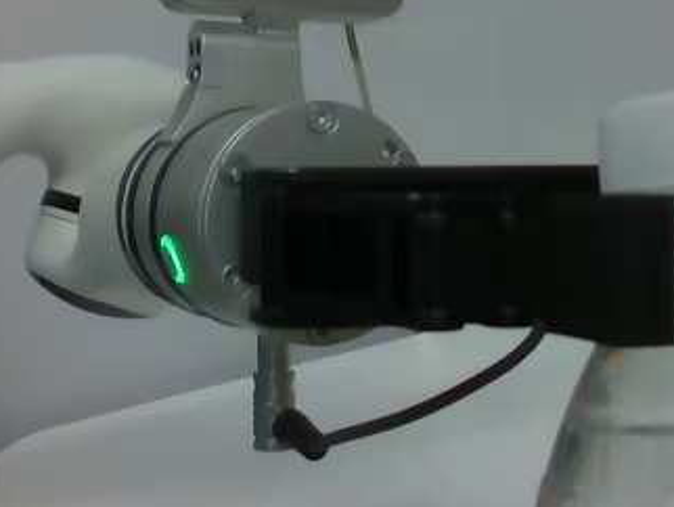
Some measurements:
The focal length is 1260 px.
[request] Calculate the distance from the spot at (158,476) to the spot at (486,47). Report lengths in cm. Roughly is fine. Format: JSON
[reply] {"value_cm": 30}
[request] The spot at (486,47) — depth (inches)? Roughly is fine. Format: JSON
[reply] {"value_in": 29}
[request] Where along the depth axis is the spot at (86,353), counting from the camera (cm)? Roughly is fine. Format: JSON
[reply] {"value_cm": 75}
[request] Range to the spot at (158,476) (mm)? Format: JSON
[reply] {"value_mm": 661}
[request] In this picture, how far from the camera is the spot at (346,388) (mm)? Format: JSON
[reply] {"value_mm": 709}
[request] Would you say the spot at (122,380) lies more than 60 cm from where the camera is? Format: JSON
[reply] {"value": true}
